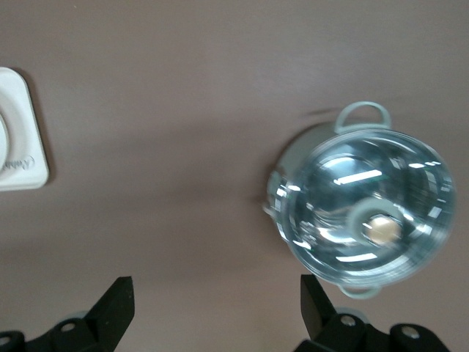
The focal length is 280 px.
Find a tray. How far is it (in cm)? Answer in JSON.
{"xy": [18, 147], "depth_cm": 53.6}
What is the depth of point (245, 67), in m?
0.486
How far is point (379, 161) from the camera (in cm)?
46.9
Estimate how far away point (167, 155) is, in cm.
53.4
